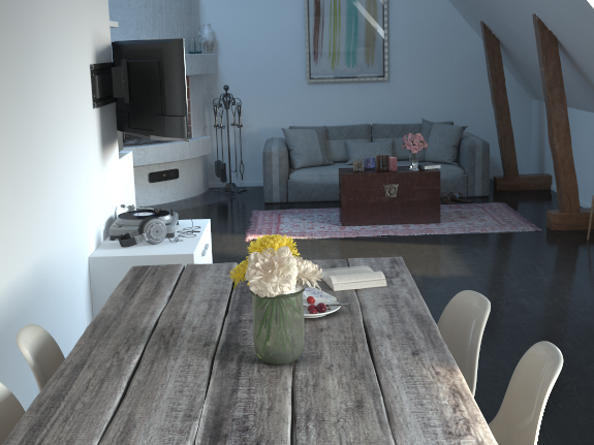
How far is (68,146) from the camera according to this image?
4.90m

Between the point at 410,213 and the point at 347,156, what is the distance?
2.02 metres

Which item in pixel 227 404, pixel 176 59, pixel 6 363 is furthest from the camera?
pixel 176 59

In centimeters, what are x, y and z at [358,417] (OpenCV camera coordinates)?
(15, 47, 221)

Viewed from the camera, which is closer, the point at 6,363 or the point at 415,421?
the point at 415,421

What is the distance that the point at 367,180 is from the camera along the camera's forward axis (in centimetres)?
841

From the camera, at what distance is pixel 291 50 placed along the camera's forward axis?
1080cm

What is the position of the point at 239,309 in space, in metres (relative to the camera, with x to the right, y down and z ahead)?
(-0.20, 0.30, 3.15)

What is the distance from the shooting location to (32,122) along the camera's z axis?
4242mm

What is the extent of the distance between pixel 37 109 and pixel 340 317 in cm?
208

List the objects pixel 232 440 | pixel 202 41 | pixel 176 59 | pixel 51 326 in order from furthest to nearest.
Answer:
pixel 202 41 > pixel 176 59 > pixel 51 326 > pixel 232 440

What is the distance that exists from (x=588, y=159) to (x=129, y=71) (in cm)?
487

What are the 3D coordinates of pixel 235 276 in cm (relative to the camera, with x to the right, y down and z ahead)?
(-17, 15, 257)

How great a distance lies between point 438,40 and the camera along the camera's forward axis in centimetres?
1079

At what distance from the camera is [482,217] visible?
28.5ft

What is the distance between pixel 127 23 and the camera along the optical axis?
31.5 feet

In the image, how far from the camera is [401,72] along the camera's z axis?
10856 millimetres

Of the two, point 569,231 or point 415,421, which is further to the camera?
point 569,231

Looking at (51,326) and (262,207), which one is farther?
(262,207)

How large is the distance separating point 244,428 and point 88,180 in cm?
344

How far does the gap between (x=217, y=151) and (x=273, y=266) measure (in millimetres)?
8400

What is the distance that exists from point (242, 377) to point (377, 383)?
0.37 metres

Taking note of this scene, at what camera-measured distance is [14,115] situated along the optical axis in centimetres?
398
